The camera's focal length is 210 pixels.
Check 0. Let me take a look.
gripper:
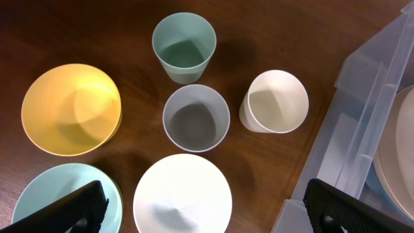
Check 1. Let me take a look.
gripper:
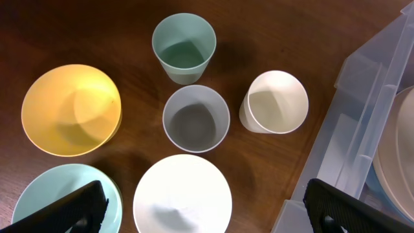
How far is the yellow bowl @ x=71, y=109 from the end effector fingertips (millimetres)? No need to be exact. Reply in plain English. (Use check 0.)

Roughly 290 millimeters.

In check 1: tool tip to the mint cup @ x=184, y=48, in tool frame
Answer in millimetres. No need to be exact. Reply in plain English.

I'd say 35 millimeters to the left, 25 millimeters up and 265 millimeters forward.

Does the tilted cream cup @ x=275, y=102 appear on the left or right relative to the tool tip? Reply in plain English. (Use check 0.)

I'm going with right.

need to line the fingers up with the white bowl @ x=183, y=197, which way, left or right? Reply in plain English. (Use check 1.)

Pretty sure it's left.

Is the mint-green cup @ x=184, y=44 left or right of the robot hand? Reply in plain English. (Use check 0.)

I'd say left.

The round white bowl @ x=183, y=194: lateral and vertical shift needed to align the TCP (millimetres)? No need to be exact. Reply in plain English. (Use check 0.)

You'd go 35 millimeters to the left and 156 millimeters down.

